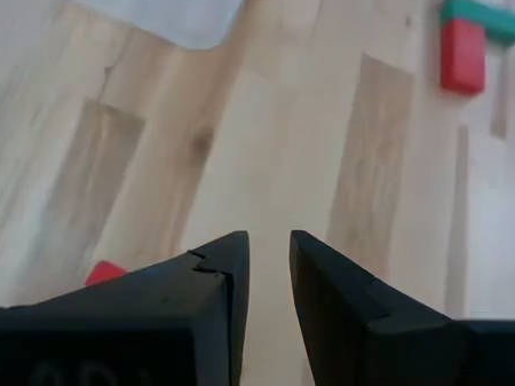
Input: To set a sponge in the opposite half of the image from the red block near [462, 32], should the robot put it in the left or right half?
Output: left
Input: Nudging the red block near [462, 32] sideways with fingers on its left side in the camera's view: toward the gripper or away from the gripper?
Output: away from the gripper
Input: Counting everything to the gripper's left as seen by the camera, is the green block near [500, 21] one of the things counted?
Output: no
